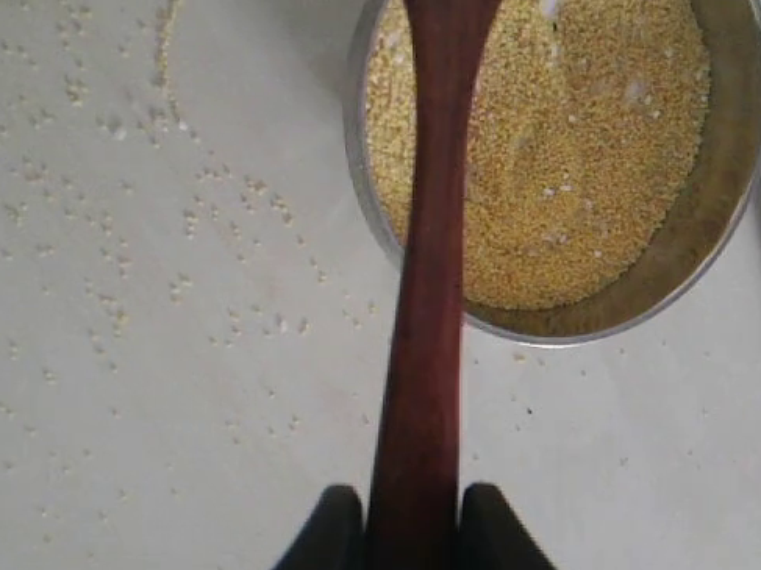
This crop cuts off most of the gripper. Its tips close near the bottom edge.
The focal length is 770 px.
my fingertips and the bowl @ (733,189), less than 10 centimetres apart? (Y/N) N
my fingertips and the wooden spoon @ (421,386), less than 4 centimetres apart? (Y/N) Y
